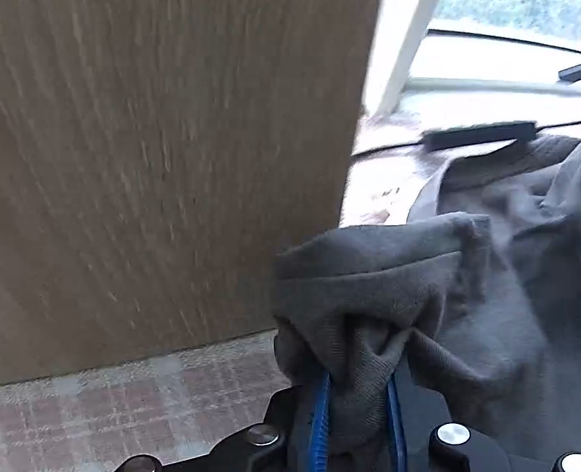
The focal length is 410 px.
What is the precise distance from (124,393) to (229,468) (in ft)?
0.381

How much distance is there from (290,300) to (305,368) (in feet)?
0.065

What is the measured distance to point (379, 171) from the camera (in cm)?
22.8

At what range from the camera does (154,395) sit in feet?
0.533

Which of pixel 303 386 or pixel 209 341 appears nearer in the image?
pixel 303 386

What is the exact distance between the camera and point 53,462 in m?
0.141

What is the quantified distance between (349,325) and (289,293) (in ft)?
0.060

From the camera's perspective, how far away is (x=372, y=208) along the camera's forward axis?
21.4cm

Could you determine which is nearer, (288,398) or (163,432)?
(288,398)

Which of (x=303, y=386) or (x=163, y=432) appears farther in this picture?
(x=163, y=432)

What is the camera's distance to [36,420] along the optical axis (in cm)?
14.9

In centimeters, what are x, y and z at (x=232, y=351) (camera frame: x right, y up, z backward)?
(-2.7, -5.1, -17.5)

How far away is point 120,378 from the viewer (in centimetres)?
16.4

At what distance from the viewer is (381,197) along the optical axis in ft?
0.716

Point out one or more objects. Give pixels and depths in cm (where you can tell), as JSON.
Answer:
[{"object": "dark grey garment", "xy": [529, 316]}, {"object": "pink checked cloth", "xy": [37, 429], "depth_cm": 14.7}, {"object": "wooden panel", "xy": [102, 66]}]

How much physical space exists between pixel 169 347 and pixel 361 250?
10.2cm

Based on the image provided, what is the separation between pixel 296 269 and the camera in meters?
0.113

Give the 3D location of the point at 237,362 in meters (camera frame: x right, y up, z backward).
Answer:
(-0.025, -0.055, -0.173)
